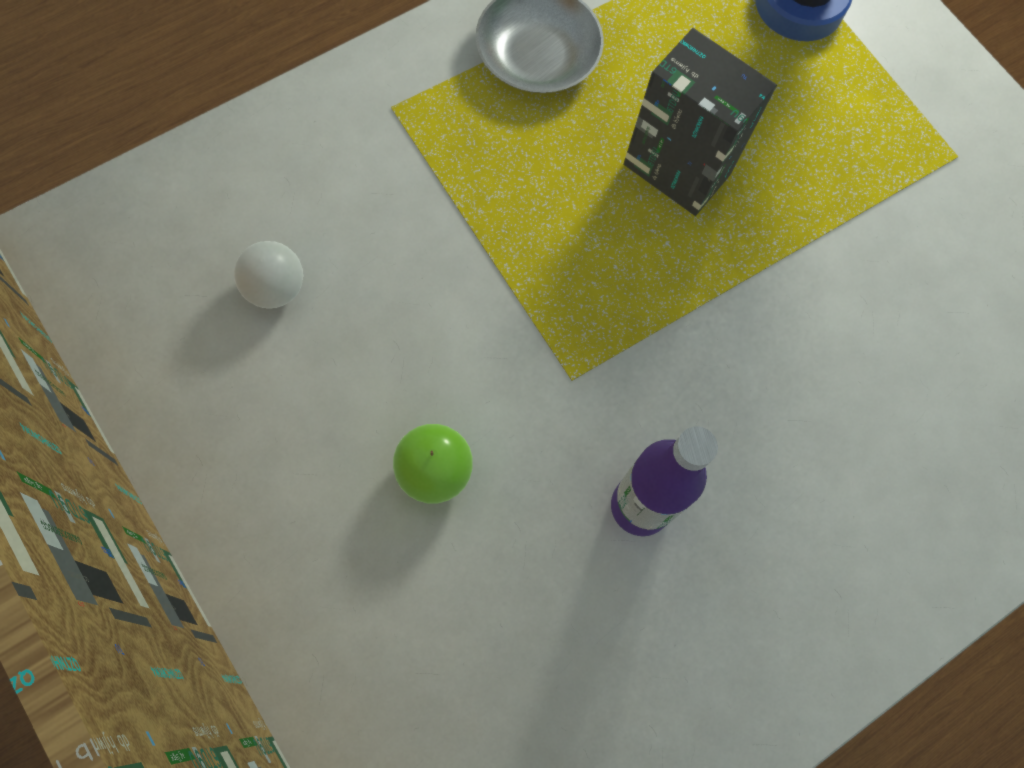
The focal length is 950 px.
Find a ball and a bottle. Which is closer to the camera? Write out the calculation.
Ball: at (268, 274), depth ≈ 91.6 cm
Bottle: at (663, 482), depth ≈ 76.6 cm
Compare the depths: 76.6 < 91.6
Closer: bottle
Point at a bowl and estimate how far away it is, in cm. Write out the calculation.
Pixel: (539, 42)
Edge pixels: (477, 46), (602, 46)
Apparent span = 602 − 477 = 125 px
True span ≈ 14.0 cm
Depth = focal length × true span ÷ apparent span = 950 × 14.0 ÷ 125 = 106.4 cm
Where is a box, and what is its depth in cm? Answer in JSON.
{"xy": [696, 120], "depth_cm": 90.3}
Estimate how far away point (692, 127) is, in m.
0.915
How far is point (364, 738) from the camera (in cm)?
84.9
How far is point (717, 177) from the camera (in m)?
0.969
